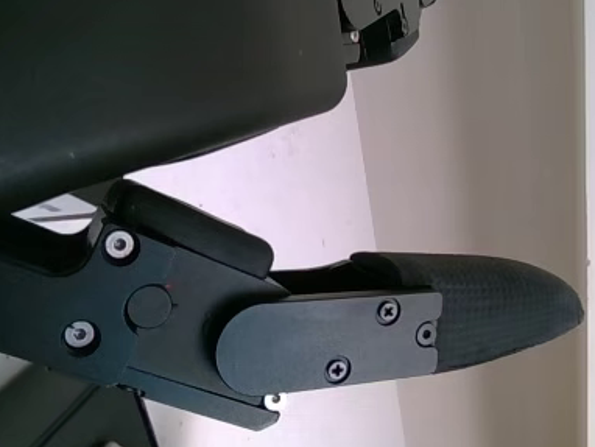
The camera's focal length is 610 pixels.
depth to point 570,184:
574 mm
point 390,204 camera depth:
643 mm
point 535,229 depth:
604 mm
depth to point 580,256:
600 mm
distance camera to point 471,77:
563 mm
camera range to point 485,211:
614 mm
